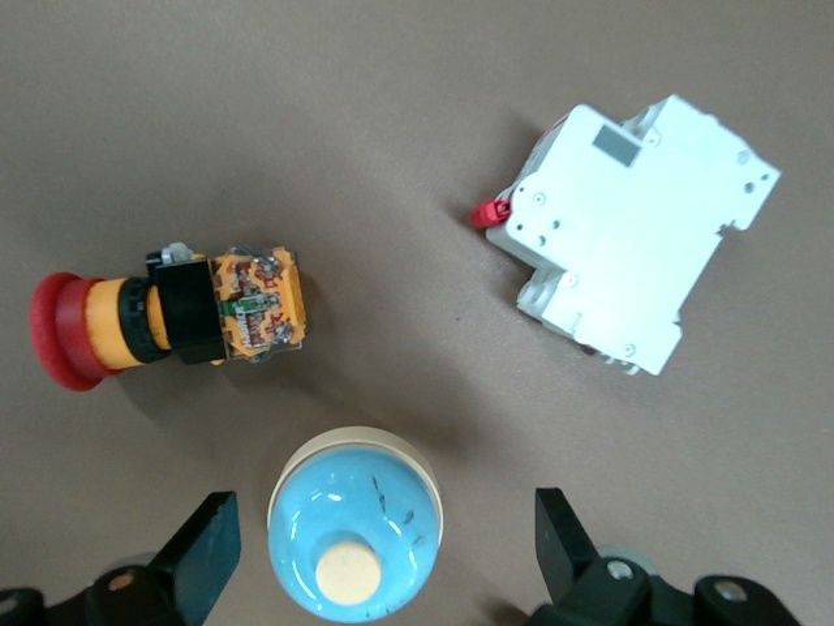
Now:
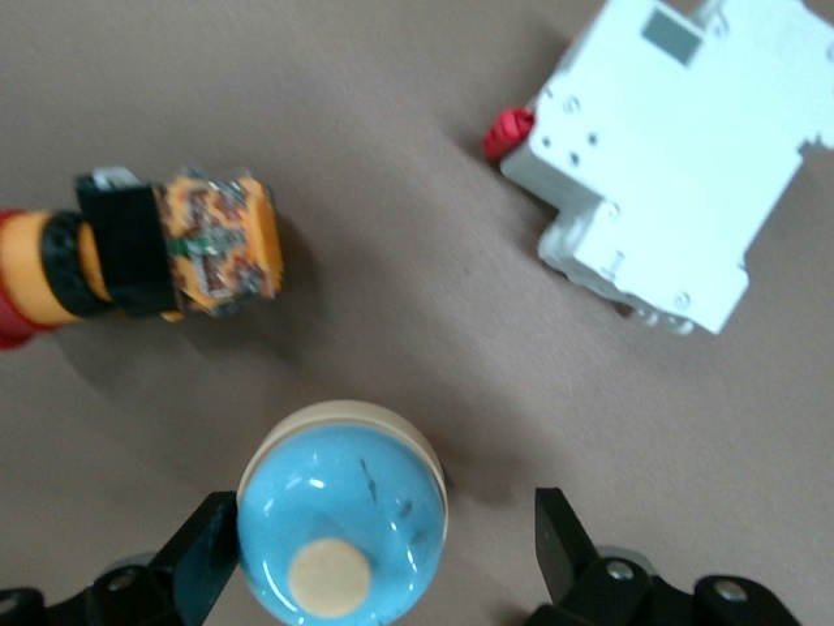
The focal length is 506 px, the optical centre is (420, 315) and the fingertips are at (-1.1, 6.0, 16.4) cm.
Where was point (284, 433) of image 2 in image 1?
[308, 455]
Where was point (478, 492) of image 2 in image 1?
[468, 500]
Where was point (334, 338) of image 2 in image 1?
[348, 374]
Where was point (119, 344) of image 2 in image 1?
[170, 382]
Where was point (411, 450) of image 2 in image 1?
[412, 468]
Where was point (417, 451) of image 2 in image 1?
[417, 470]
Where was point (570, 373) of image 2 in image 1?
[544, 402]
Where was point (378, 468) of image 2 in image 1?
[386, 484]
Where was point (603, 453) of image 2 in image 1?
[574, 468]
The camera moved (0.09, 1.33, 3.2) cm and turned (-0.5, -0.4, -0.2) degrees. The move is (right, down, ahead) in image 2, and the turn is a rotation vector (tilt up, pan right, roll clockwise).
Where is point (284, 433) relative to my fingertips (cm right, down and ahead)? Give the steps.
In image 1: (308, 455)
Lens distortion: small
Corrected for the turn = (308, 455) rotated by (0.5, 0.4, 0.2) degrees = (311, 450)
Shift in x = 311 − 284 = 27 px
Pixels from centre = 311 − 420 = -109 px
Depth = (focal length × move right − pixels from centre × move ahead) / shift = (506 × 0.09 − (-109) × 3.2) / 27 = (45.54 − (-348.8)) / 27 = 394.34 / 27 = 14.6 cm
Right of the camera = (x − centre x) × depth / focal length = (284 − 420) × 14.6 / 506 = -3.9 cm
Down from the camera = (y − centre y) × depth / focal length = (433 − 315) × 14.6 / 506 = 3.4 cm
Offset = (right, down, depth) − fingertips = (-3.9, 3.4, 14.6) − (-1.1, 6.0, 16.4) = (-2.8, -2.6, -1.8) cm
Between the fingers? no
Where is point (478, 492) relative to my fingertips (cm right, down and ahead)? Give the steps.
In image 1: (468, 500)
Lens distortion: small
Corrected for the turn = (468, 500) rotated by (0.5, 0.4, 0.2) degrees = (471, 495)
Shift in x = 471 − 478 = -7 px, too small to triangulate
Depth ≈ 16.5 cm
Right of the camera = (x − centre x) × depth / focal length = (478 − 420) × 16.5 / 506 = 1.9 cm
Down from the camera = (y − centre y) × depth / focal length = (492 − 315) × 16.5 / 506 = 5.8 cm
Offset = (right, down, depth) − fingertips = (1.9, 5.8, 16.5) − (-1.1, 6.0, 16.4) = (3.0, -0.2, 0.1) cm
Between the fingers? maybe
